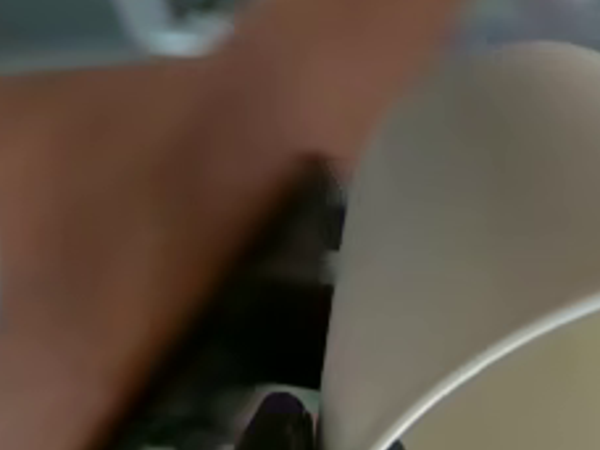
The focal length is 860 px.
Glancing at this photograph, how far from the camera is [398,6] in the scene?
73.6 centimetres

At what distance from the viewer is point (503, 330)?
0.246ft

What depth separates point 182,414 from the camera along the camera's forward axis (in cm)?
47.2

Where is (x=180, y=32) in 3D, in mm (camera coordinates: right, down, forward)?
(-46, -75, 326)

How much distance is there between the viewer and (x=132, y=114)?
44.8 cm

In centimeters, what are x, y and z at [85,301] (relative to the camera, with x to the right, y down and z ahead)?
(-10.5, 3.6, 43.1)

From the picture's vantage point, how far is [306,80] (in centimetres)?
60.5

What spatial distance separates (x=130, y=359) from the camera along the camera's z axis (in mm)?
463

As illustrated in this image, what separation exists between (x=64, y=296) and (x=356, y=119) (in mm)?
331

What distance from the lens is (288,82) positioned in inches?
22.94

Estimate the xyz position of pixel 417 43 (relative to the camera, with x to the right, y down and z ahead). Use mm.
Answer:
(109, -169, 778)

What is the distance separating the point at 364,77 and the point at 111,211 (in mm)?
308

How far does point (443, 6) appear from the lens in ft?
2.741

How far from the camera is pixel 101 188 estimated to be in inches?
17.05
